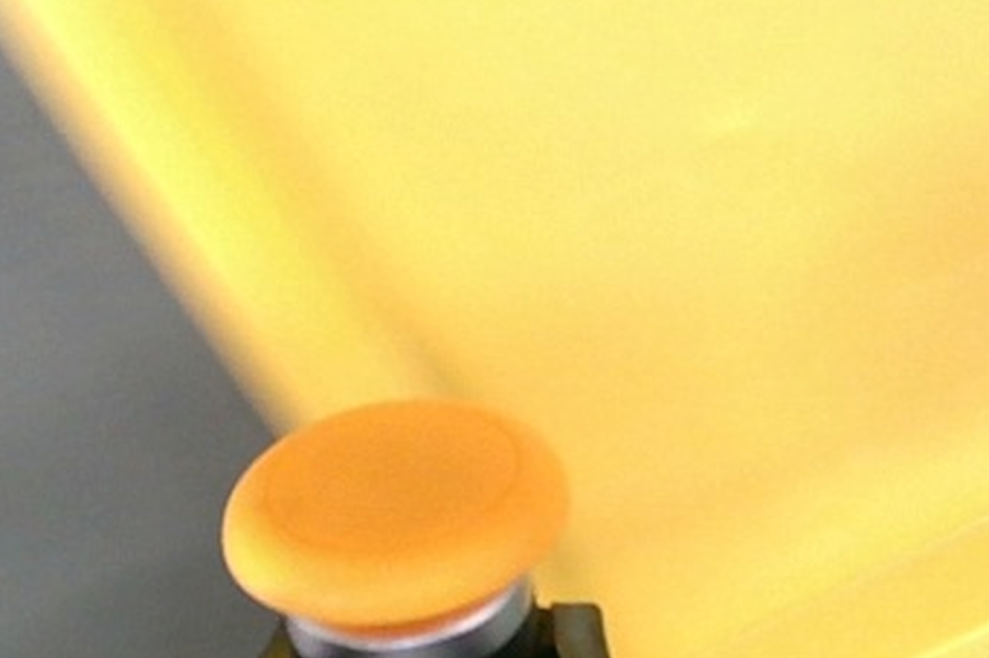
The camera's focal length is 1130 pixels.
depth check: moving the yellow button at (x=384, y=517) to the yellow tray at (x=764, y=39), does it go closer to the camera or farther from it?
farther
Imagine someone sliding the yellow button over to the yellow tray at (x=764, y=39). Right or left, in the image?
right
Is the yellow button too big across to fit between gripper fingers set to 57 millimetres?
no
